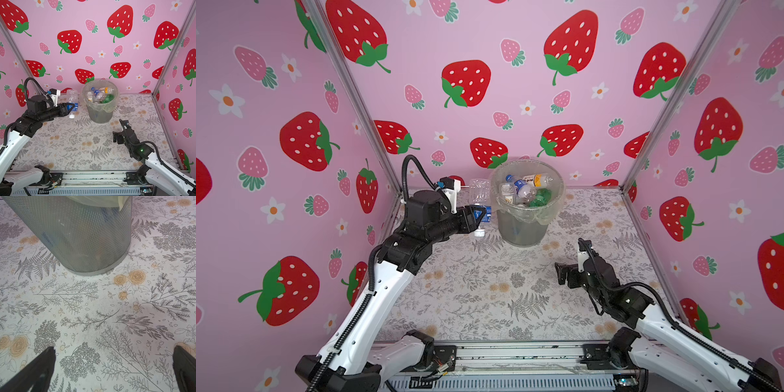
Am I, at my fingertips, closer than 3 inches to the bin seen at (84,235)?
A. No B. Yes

A

